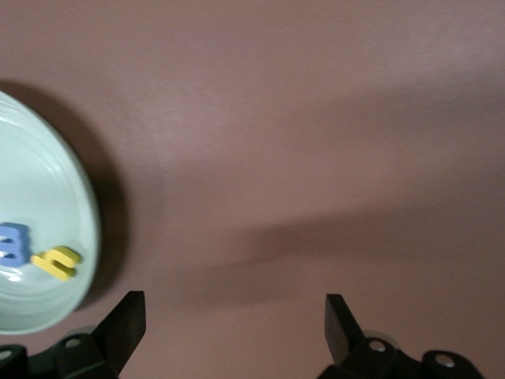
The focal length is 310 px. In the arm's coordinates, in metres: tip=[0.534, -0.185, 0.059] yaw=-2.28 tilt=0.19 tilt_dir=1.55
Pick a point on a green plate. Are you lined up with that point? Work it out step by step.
Green plate: pixel (46, 193)
Going straight down, the gripper lands at: (254, 258)
Gap right in the picture ≈ -0.160 m
Gap up in the picture ≈ 0.050 m
Picture right, in the arm's axes = (cos(yaw), sin(yaw)) = (cos(-2.28), sin(-2.28)) = (-0.651, -0.759)
Picture up, in the arm's axes = (-sin(yaw), cos(yaw)) = (0.759, -0.651)
Move = gap right × picture right + gap up × picture up = -0.160 × (-0.651, -0.759) + 0.050 × (0.759, -0.651) = (0.142, 0.089) m
Goal = tip + move = (0.534, -0.185) + (0.142, 0.089) = (0.676, -0.096) m
Distance to move = √(0.142² + 0.089²) = 0.168 m
Lined up (within 0.02 m)? 0.168 ≥ 0.02, so no
